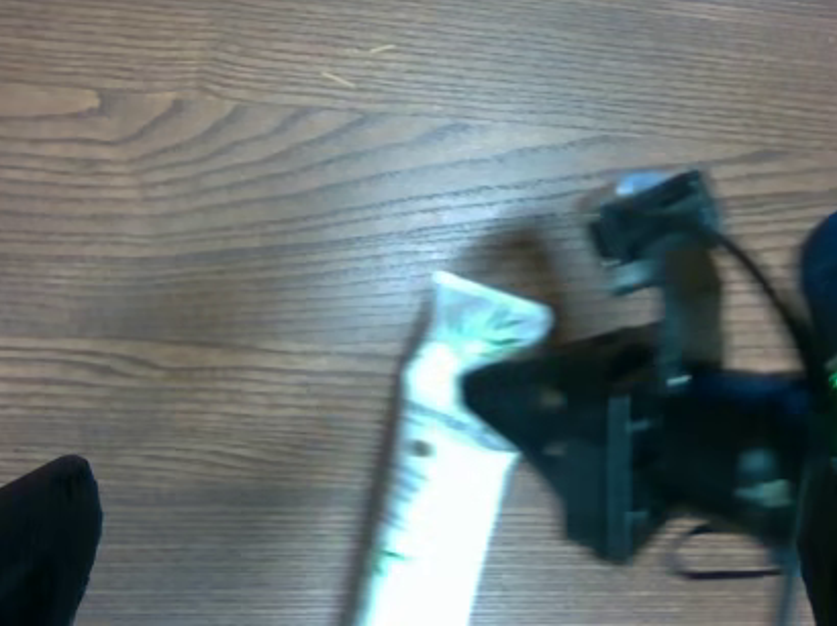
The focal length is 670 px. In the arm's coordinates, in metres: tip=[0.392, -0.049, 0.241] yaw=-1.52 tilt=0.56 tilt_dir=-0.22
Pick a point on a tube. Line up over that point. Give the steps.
Tube: pixel (452, 459)
Spot straight below the gripper: (358, 365)
Error right in the image ≈ 0.045 m
Error up in the image ≈ -0.044 m
Image right, in the arm's axes = (cos(yaw), sin(yaw)) = (cos(-1.52), sin(-1.52)) = (0.051, -0.999)
Image up, in the arm's axes = (-sin(yaw), cos(yaw)) = (0.999, 0.051)
Move = error right * image right + error up * image up = 0.045 * (0.051, -0.999) + (-0.044) * (0.999, 0.051) = (-0.042, -0.047) m
Goal = tip + move = (0.392, -0.049) + (-0.042, -0.047) = (0.350, -0.096) m
Length of the move = sqrt((-0.042)^2 + (-0.047)^2) = 0.063 m
Lined up before moving (within 0.02 m)? 0.063 >= 0.02, so no
